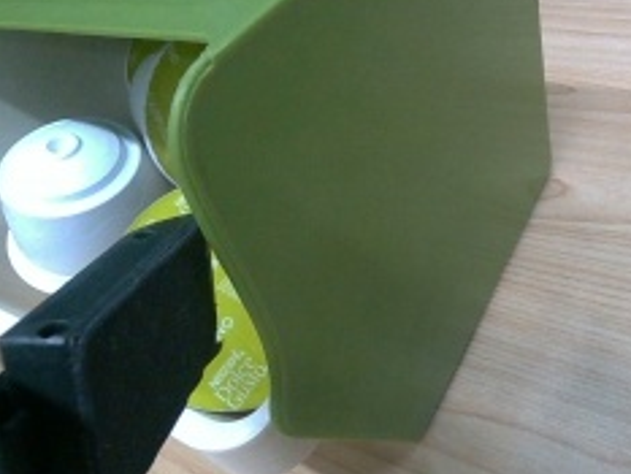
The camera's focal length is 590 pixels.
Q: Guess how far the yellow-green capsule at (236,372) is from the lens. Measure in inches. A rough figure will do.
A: Around 5 in.
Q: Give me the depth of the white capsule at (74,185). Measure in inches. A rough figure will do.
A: Approximately 6 in.
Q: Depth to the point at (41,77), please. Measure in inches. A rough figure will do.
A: 8 in from the camera.
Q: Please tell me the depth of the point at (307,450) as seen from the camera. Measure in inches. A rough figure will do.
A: The point at (307,450) sits about 5 in away.
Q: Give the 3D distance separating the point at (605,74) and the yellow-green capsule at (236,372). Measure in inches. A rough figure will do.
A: It comes to 9 in.
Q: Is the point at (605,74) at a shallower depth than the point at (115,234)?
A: No
